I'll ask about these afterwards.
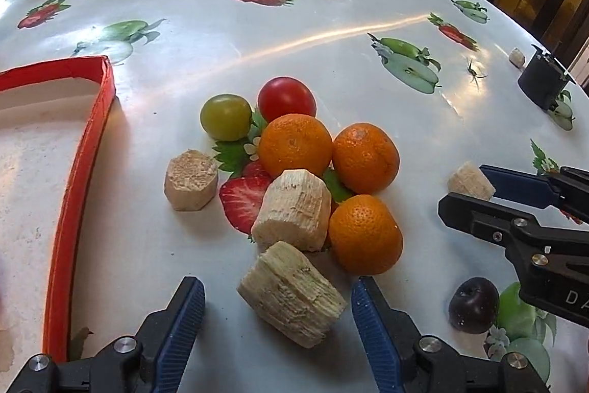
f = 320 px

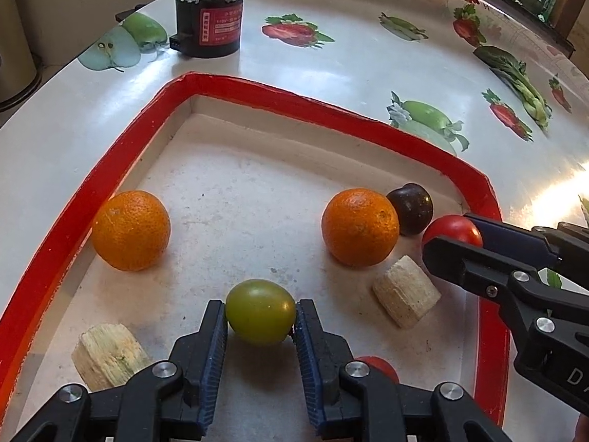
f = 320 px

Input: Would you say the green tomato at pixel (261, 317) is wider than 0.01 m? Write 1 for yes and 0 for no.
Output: 1
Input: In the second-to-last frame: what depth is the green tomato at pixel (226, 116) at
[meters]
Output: 0.158 m
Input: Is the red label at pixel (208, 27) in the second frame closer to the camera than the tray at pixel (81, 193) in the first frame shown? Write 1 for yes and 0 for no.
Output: 0
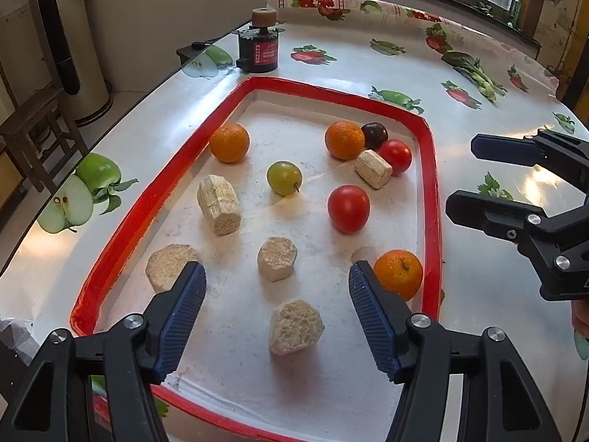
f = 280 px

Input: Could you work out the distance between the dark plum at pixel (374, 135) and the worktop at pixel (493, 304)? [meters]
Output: 0.190 m
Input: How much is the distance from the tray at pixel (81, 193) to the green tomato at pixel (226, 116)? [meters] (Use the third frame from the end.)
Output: 0.082 m
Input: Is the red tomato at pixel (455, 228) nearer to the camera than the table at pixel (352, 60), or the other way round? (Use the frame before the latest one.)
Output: The red tomato
